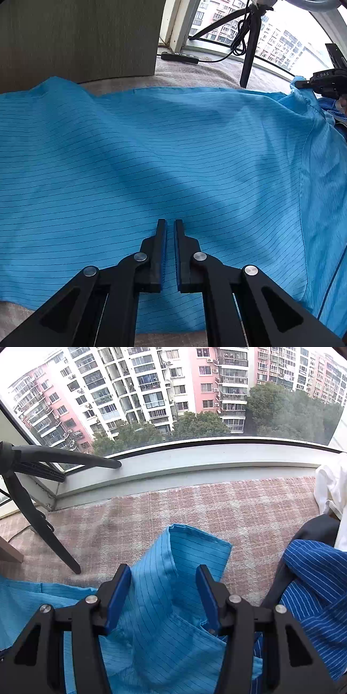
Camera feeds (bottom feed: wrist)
1. between the spot at (70,451) and the checked blanket at (189,507) which is further from camera
It would be the checked blanket at (189,507).
2. If I'm looking through this camera, how far away is the spot at (158,437)?
About 23.1 cm from the camera.
3. In terms of distance from the camera, does the spot at (286,474) exceed the spot at (221,557)? Yes or no?
yes
4. Range to the spot at (50,606)?
Depth: 5.9 cm.
